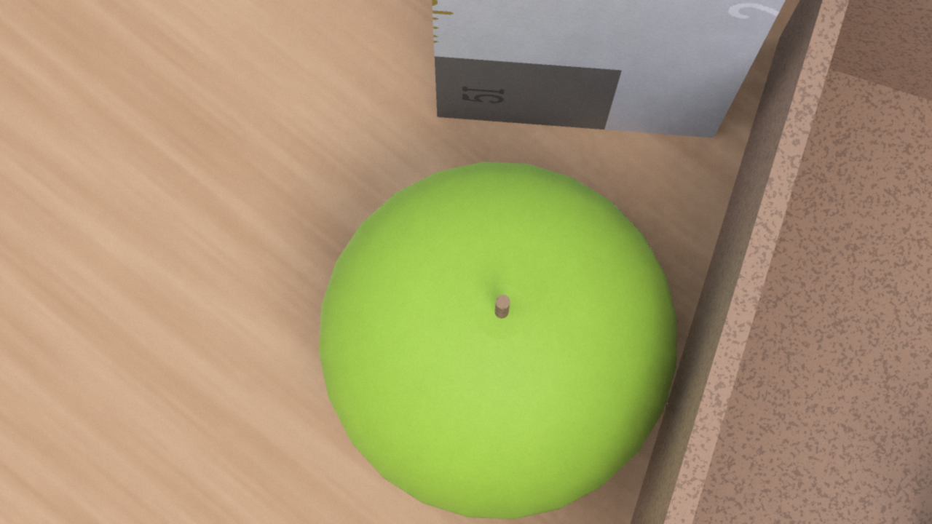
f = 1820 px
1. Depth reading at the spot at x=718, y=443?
37.9 cm.
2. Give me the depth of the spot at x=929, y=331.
38.4 cm.
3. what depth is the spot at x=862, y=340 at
38.4 cm.
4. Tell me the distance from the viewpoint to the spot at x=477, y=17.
32.8 cm.
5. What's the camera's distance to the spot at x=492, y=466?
32.8 cm.
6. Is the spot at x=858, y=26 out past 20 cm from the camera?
Yep.
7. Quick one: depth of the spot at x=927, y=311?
38.5 cm.
